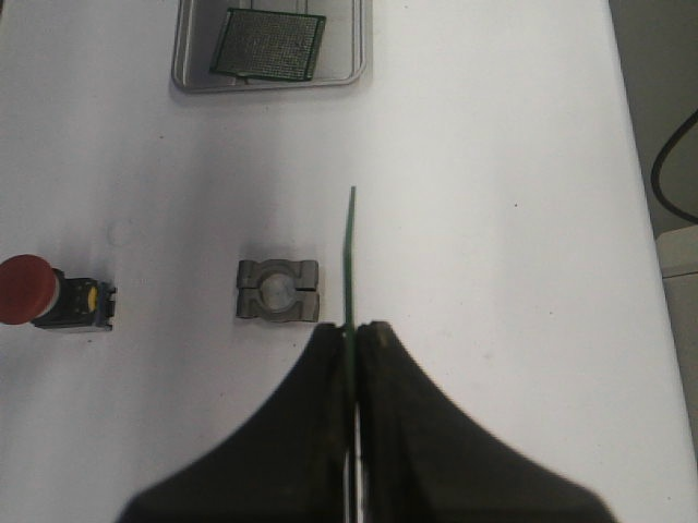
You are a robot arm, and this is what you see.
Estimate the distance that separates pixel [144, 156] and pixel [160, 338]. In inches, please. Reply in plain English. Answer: Straight-line distance, pixel [144, 156] to pixel [160, 338]: 5.3 inches.
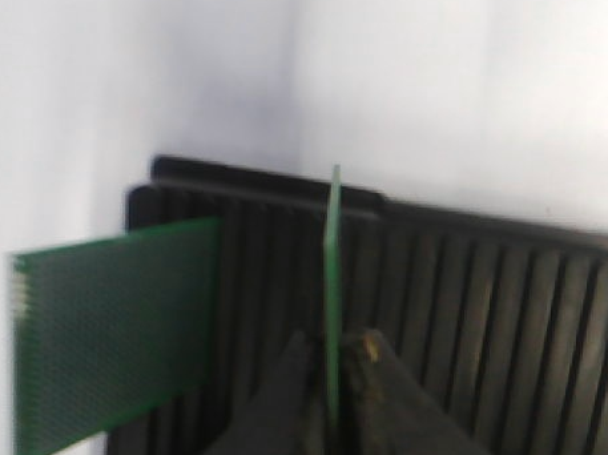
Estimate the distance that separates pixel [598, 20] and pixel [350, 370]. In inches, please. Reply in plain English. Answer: Straight-line distance, pixel [598, 20] to pixel [350, 370]: 7.2 inches.
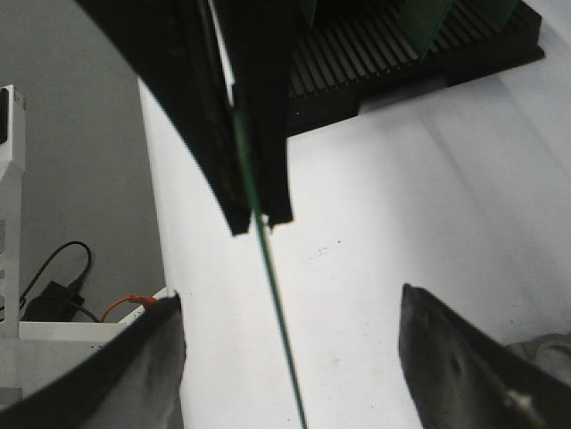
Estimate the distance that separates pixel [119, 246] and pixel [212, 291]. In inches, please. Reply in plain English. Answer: Straight-line distance, pixel [119, 246] to pixel [212, 291]: 37.2 inches.
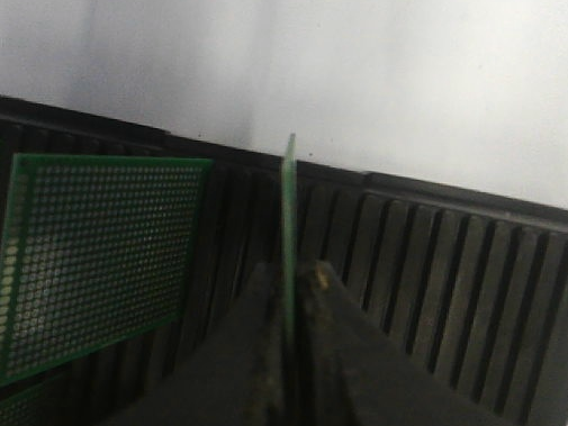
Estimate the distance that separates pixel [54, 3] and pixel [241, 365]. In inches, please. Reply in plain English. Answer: Straight-line distance, pixel [54, 3] to pixel [241, 365]: 8.4 inches.
